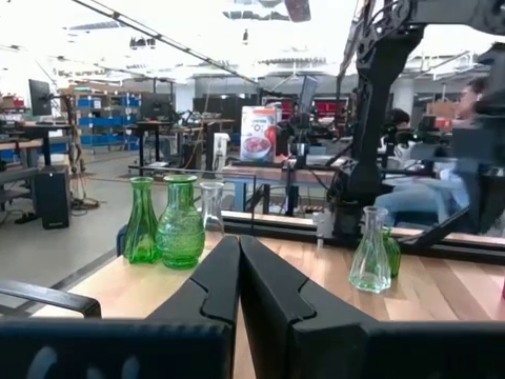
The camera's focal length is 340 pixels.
* **lateral correction for the green vase @ (181, 235):** Left
* **the green vase @ (181, 235) z distance from camera:** 0.503 meters
